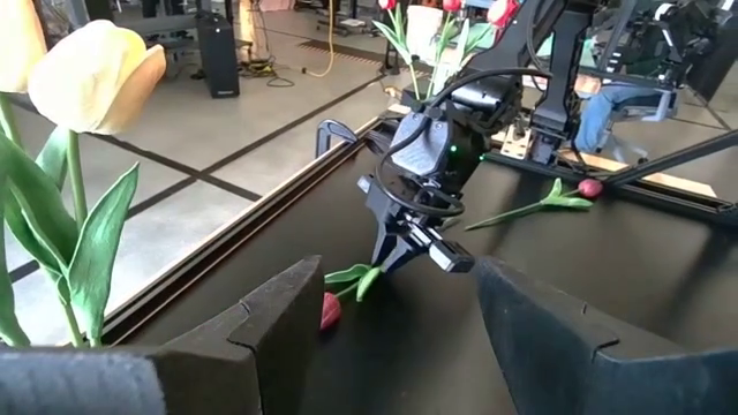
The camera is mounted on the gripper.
In gripper coordinates, the vertical delta from the gripper's pointing axis to the green stem near x=73, y=151 is 2.4 centimetres up.
In gripper coordinates, the vertical delta from the gripper's pointing axis to the cream-yellow tulip near x=93, y=80 is 5.4 centimetres up.
Compared with the jaws, the green stem near x=73, y=151 is off to the left.
For the fingertips to be even with the cream-yellow tulip near x=93, y=80, the arm must advance 5.9 centimetres.
I need to move sideways to line up with the cream-yellow tulip near x=93, y=80, and the move is 12.1 centimetres left.
